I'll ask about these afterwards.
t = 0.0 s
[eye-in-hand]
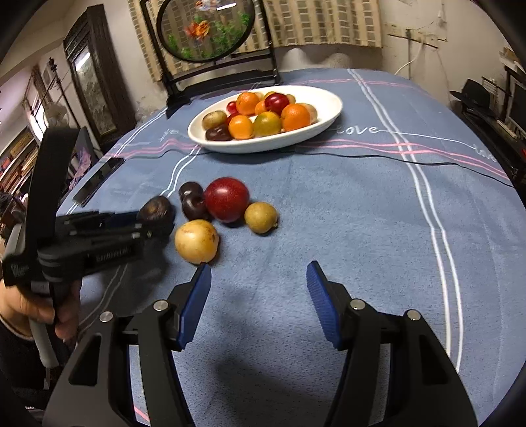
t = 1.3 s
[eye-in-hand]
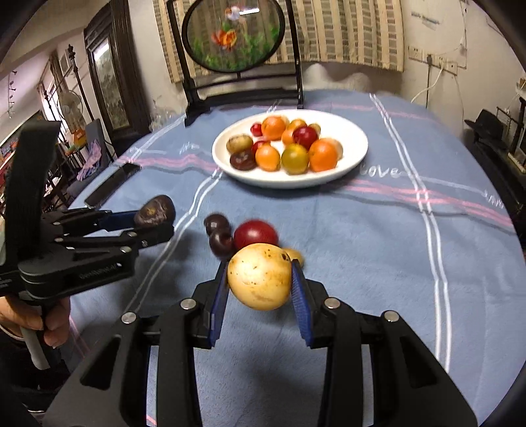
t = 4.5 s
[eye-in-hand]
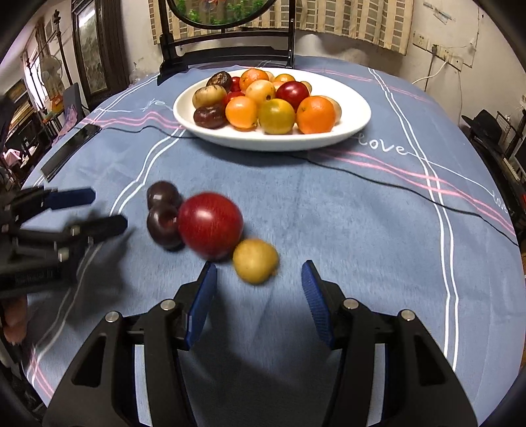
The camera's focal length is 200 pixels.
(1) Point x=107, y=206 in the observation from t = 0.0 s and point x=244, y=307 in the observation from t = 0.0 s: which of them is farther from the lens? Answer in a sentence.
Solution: Point x=107, y=206 in the observation from t = 0.0 s is more distant.
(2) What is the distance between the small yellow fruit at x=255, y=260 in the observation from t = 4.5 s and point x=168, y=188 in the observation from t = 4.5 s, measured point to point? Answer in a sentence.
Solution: My estimate is 9.3 cm.
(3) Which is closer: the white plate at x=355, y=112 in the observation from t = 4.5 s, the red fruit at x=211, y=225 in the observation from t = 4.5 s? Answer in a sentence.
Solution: I'd say the red fruit.
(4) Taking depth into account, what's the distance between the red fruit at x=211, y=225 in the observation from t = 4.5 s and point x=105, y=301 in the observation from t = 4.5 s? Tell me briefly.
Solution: About 10.9 cm.
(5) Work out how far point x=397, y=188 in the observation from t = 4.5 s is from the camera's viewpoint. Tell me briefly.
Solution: Roughly 15.9 cm.
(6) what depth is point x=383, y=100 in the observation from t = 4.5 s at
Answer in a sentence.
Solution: It's roughly 27.6 cm from the lens.
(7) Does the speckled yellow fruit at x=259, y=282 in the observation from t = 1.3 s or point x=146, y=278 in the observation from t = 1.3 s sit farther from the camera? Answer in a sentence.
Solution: Point x=146, y=278 in the observation from t = 1.3 s is further.
